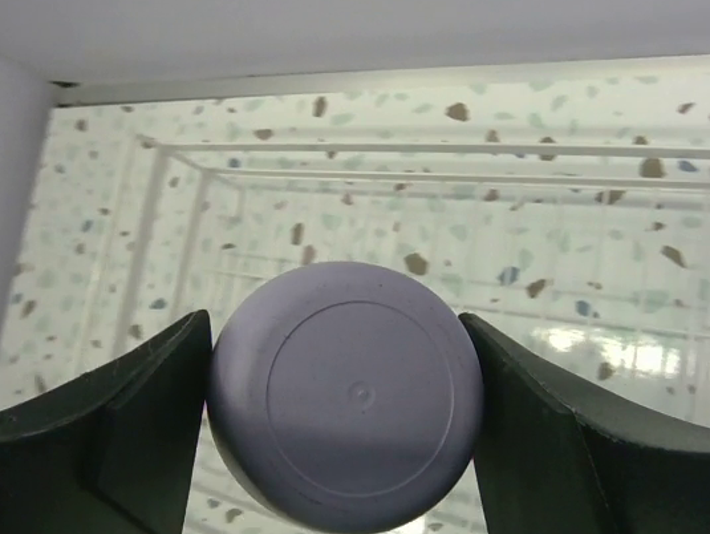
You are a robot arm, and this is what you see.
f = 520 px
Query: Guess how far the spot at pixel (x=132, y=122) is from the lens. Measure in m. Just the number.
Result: 0.571
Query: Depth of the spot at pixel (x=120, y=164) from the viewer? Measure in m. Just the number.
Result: 0.568
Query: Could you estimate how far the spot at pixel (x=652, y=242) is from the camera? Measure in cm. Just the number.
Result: 35.6
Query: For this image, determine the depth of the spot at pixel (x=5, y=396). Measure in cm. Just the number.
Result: 58.0
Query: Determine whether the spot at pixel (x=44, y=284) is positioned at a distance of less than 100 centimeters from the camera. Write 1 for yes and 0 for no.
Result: 1
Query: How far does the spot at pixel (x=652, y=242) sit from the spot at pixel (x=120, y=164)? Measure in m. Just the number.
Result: 0.517
